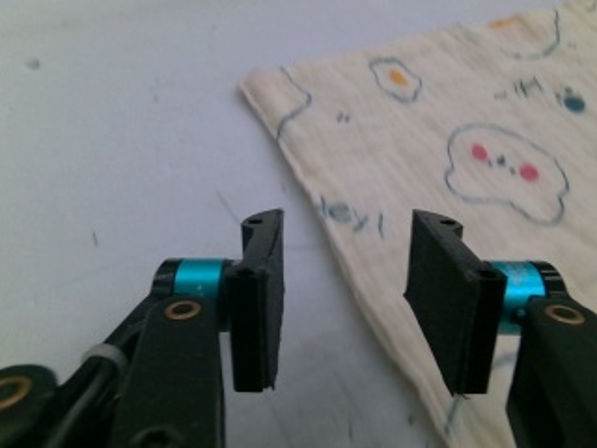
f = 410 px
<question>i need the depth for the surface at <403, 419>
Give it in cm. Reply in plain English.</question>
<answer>I'd say 10cm.</answer>
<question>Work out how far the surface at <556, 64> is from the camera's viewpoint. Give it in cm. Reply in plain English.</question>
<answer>Depth: 21cm.</answer>
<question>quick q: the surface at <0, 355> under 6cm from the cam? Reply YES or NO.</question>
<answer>NO</answer>
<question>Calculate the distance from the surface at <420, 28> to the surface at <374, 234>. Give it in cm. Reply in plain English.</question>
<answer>Around 15cm, point to point.</answer>
